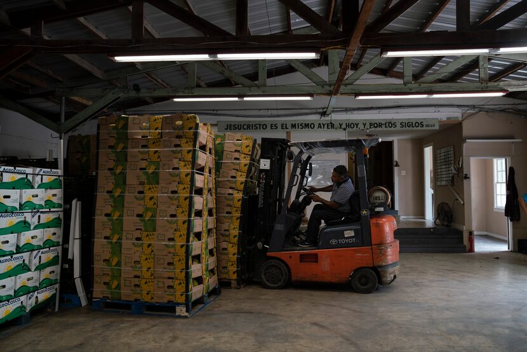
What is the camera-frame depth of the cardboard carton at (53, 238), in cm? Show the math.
Opposite edges: (51, 227), (51, 247)
Actual span across the view: about 27.4 cm
Span in pixels = 247 - 227 = 20 px
Focal length: about 400 px
Depth = focal length * actual span / span in pixels = 400 * 27.4 / 20 = 548.0 cm
